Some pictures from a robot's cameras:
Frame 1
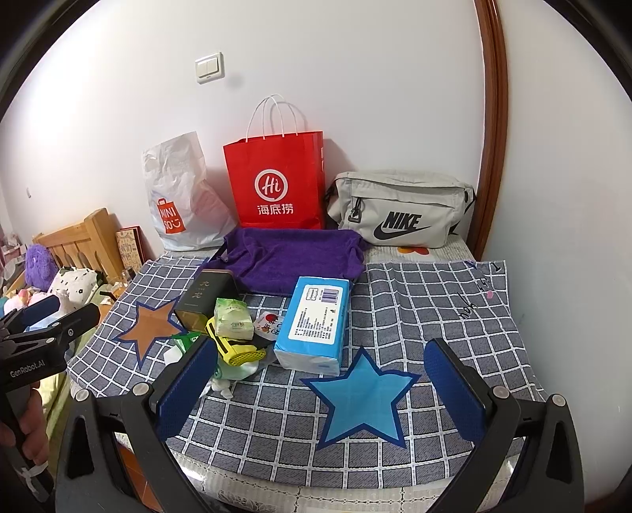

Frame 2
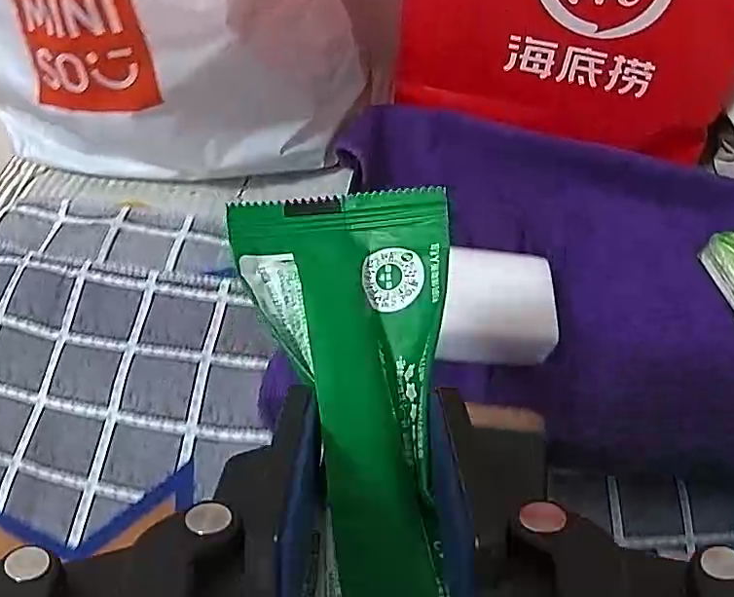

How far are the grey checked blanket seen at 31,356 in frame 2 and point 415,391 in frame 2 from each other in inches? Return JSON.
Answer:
{"result_in": 10.2}
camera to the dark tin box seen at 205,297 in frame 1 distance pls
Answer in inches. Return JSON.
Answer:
{"result_in": 15.4}
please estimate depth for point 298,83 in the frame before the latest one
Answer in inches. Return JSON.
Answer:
{"result_in": 19.8}
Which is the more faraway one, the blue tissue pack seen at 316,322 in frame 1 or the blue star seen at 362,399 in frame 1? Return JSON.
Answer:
{"result": "blue tissue pack"}
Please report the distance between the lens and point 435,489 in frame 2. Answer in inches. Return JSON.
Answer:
{"result_in": 3.9}
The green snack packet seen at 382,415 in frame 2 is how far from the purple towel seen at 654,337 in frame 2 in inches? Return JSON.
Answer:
{"result_in": 10.8}
